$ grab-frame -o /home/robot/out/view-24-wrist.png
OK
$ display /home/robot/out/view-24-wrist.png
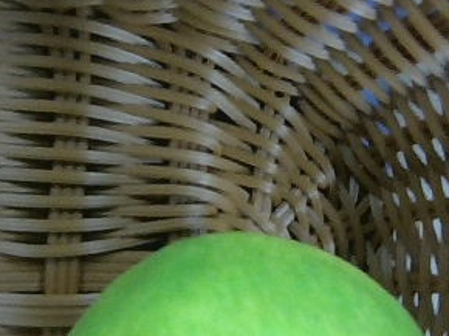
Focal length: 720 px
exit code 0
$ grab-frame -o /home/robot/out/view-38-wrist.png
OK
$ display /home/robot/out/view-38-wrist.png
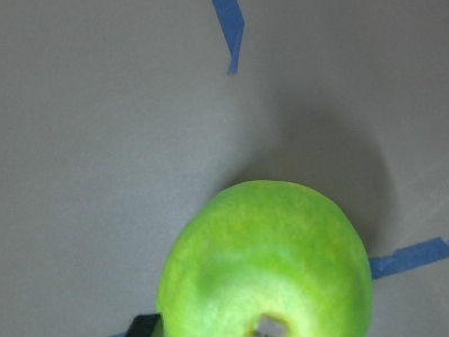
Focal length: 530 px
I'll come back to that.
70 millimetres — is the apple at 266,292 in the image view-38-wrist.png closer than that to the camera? no
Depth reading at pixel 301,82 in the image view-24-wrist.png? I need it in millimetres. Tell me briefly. 195 millimetres, roughly.
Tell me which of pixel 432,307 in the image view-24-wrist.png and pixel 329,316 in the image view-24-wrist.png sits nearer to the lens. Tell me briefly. Looks like pixel 329,316 in the image view-24-wrist.png.
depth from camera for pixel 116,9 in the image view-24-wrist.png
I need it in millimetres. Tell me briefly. It's roughly 181 millimetres from the lens.
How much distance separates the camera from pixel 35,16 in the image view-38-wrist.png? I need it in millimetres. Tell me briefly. Somewhere near 233 millimetres.
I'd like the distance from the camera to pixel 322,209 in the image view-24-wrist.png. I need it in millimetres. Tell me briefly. Approximately 207 millimetres.
